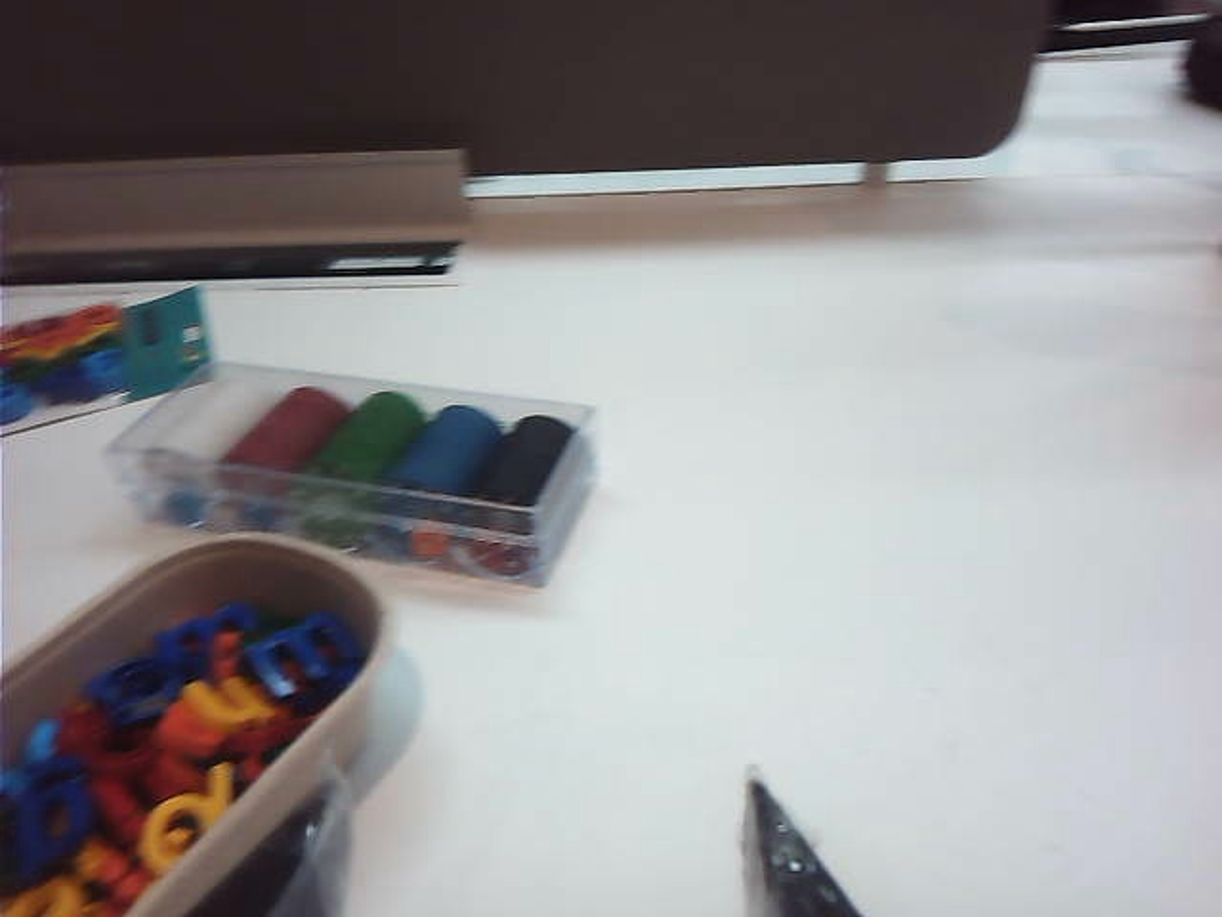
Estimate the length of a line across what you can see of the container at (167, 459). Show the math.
Physical size ≈ 21.0 cm
Opposite edges: (125, 433), (585, 499)
Size in pixels = √((585 - 125)² + (499 - 433)²) = 465 px
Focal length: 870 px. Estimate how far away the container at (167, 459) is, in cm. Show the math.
Depth = focal length × physical size / size in pixels = 870 × 21.0 / 465 = 39.3 cm
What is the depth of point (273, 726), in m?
0.285
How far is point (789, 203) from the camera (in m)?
0.678
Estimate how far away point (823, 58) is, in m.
0.632
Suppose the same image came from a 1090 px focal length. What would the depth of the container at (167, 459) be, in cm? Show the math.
Depth = focal length × physical size / size in pixels = 1090 × 21.0 / 465 = 49.2 cm
